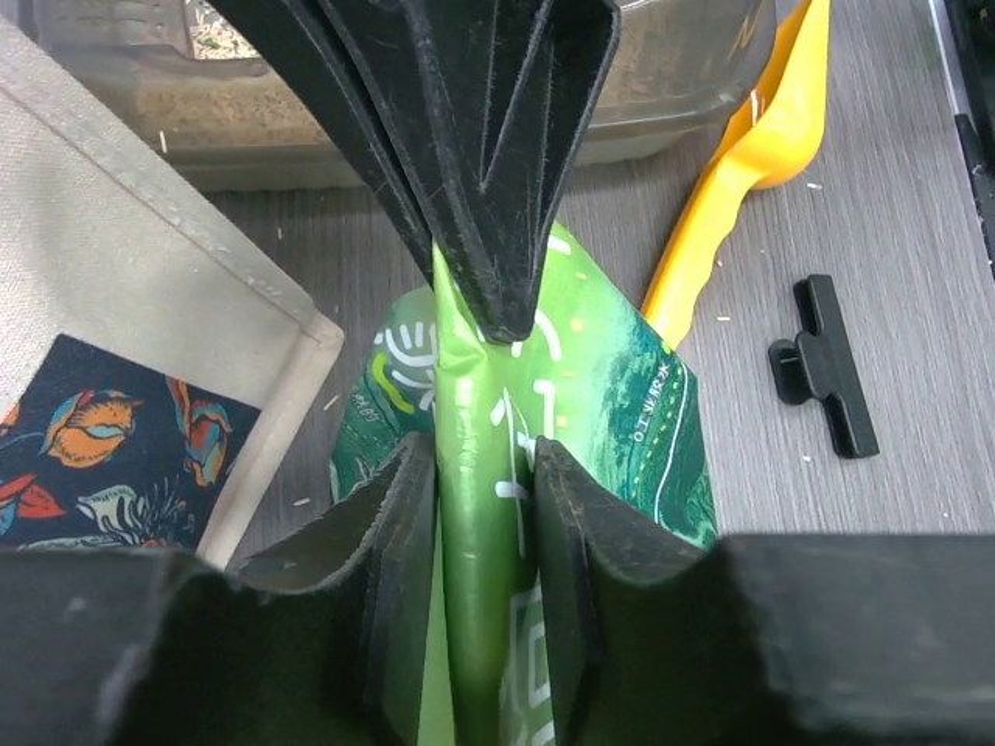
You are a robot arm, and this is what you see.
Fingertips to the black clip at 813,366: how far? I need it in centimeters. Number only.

23.2

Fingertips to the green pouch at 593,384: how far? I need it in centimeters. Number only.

4.0

